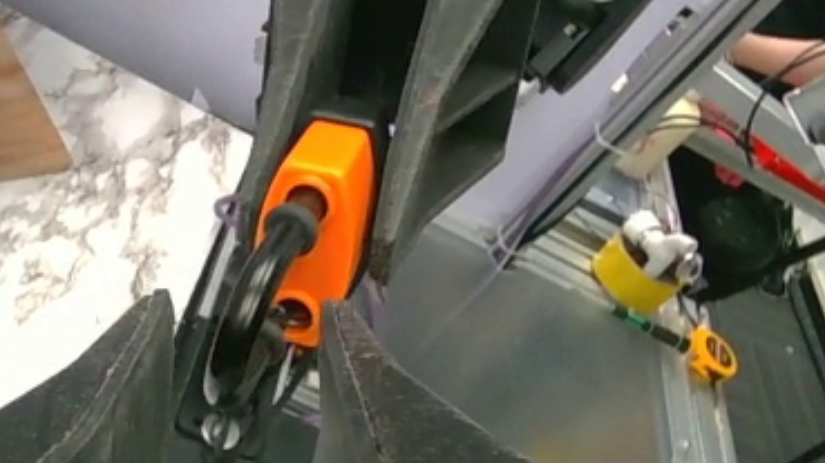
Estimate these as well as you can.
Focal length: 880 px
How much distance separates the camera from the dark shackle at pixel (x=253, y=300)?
15.2 cm
